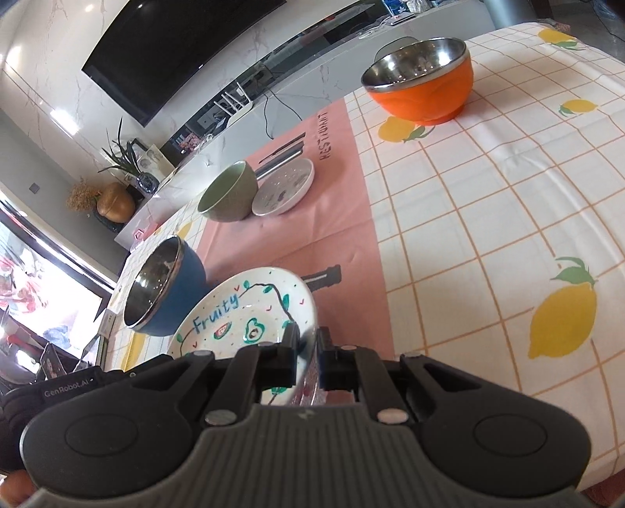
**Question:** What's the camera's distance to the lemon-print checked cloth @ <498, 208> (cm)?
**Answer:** 17.3

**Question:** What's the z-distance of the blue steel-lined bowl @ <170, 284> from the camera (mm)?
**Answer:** 270

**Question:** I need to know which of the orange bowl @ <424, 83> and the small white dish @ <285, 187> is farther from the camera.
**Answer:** small white dish

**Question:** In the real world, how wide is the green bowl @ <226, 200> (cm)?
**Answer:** 8.3

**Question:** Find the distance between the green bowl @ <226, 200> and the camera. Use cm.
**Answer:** 35.0

